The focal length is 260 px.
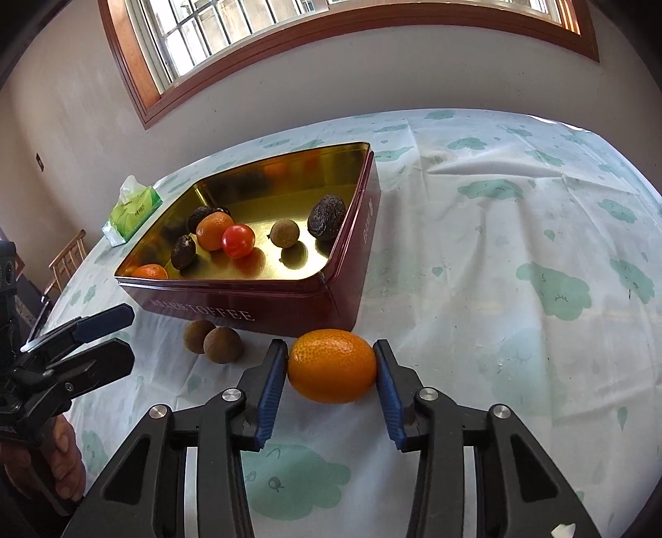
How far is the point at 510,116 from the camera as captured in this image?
346 mm

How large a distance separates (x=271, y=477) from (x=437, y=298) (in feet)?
0.438

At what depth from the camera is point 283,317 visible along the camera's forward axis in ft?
0.446

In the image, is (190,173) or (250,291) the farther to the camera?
(190,173)

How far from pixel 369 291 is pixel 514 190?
18.2 centimetres

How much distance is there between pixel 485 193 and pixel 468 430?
210mm

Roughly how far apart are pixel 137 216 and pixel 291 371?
20.23 inches

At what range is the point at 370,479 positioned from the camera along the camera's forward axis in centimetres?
8.6

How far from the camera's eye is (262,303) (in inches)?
5.13

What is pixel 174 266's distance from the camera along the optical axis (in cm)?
23.7

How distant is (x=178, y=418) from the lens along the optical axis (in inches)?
2.58

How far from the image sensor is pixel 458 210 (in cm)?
18.9

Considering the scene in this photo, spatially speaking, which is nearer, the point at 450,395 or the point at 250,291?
the point at 450,395

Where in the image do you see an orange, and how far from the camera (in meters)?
(332, 365), 0.099 meters

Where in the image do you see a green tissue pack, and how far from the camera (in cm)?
(133,211), 39.2 cm

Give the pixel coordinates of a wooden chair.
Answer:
(68,260)

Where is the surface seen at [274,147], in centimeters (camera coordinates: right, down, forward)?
(-11.3, -27.5, 46.0)

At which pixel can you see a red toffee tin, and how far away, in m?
(290, 306), 0.125 m

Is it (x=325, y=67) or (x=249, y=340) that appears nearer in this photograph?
(x=249, y=340)

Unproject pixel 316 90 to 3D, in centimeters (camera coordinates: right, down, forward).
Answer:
(-3.5, -50.0, 53.0)

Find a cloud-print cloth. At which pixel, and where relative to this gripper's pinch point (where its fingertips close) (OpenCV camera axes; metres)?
(517, 256), offset (0.126, -0.053, 0.008)

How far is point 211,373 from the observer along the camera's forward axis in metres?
0.148
